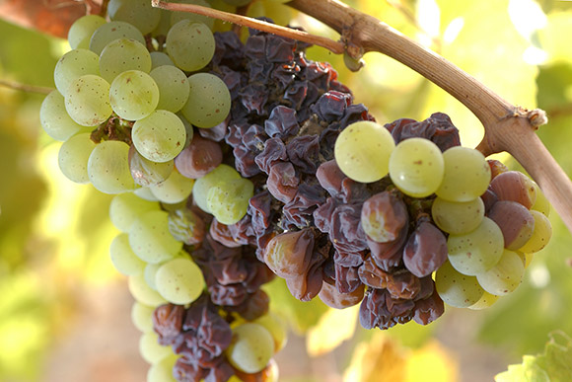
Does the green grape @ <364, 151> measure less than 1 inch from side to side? Yep
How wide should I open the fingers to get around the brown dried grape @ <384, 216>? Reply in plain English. To fit around the brown dried grape @ <384, 216>, the fingers should spread 0.4 inches.
